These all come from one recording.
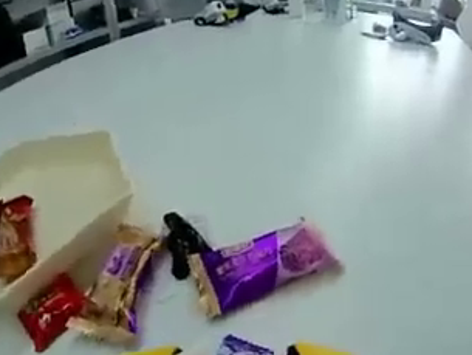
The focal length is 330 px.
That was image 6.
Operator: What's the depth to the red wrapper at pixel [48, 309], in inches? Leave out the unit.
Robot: 5.9
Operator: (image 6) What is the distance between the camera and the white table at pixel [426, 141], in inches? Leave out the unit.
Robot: 11.8
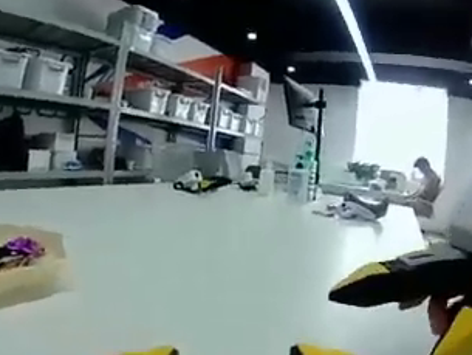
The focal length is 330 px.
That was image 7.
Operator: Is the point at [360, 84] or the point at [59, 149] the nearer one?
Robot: point at [59, 149]
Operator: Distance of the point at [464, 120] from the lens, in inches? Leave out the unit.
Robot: 179.3
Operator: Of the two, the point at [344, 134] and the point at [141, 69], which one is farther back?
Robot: point at [344, 134]
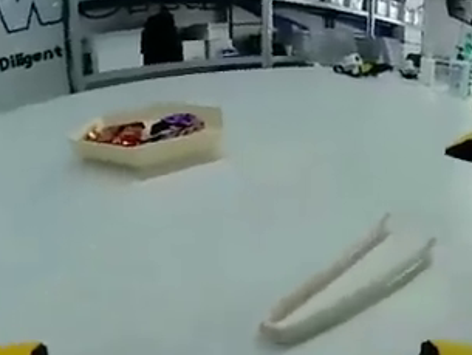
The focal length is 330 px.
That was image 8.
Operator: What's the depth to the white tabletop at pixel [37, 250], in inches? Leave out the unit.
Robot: 8.5
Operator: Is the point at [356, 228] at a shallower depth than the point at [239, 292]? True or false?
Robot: false
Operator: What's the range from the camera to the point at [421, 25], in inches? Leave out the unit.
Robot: 148.3
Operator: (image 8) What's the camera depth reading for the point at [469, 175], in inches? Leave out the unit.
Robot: 13.1
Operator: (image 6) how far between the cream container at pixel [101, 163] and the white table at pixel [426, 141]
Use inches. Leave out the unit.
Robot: 12.6
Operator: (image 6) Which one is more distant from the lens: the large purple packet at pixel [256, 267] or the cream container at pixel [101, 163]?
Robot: cream container
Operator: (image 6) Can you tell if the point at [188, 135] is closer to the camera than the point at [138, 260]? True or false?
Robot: false
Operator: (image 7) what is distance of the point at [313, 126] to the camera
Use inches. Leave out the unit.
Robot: 88.8
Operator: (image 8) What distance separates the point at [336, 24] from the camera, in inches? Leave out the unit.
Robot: 137.6
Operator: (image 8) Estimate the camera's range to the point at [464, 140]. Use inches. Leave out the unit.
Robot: 9.8
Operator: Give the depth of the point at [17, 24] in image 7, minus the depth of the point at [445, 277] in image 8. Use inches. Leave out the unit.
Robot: 61.9
